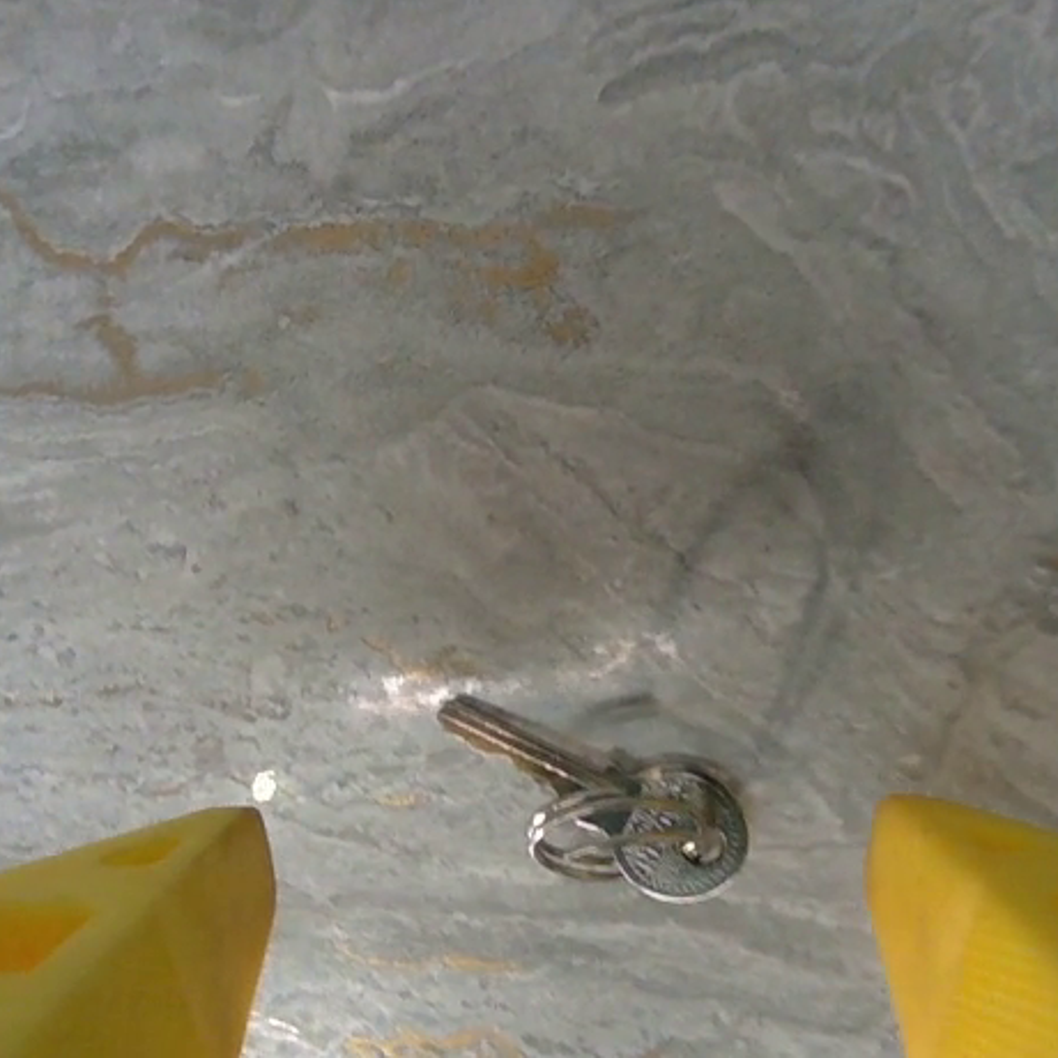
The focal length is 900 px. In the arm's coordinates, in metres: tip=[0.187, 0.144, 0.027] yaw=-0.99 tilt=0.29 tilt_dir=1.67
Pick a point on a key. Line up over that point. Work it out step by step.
Key: pixel (594, 794)
Where the gripper would land: (606, 759)
Gap right in the picture ≈ -0.002 m
Gap up in the picture ≈ -0.006 m
Picture right, in the arm's axes = (cos(yaw), sin(yaw)) = (cos(-0.99), sin(-0.99)) = (0.549, -0.836)
Picture up, in the arm's axes = (-sin(yaw), cos(yaw)) = (0.836, 0.549)
Move = gap right × picture right + gap up × picture up = -0.002 × (0.549, -0.836) + (-0.006) × (0.836, 0.549) = (-0.006, -0.002) m
Goal = tip + move = (0.187, 0.144) + (-0.006, -0.002) = (0.181, 0.142) m
Distance to move = √((-0.006)² + (-0.002)²) = 0.006 m
Lined up before the move (within 0.02 m)? 0.006 < 0.02, so yes
